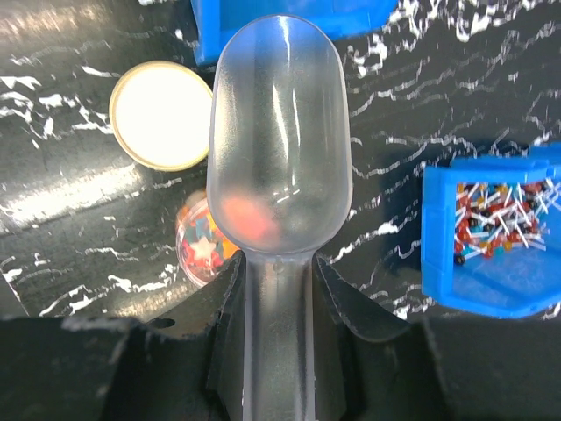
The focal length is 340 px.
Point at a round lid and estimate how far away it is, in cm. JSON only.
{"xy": [160, 103], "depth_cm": 28.3}
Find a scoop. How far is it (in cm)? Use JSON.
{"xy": [279, 183], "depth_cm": 13.4}
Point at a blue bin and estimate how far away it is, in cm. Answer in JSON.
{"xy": [342, 17], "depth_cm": 26.8}
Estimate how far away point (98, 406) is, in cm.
3.2
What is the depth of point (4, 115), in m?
0.252
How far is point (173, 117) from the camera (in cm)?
28.9
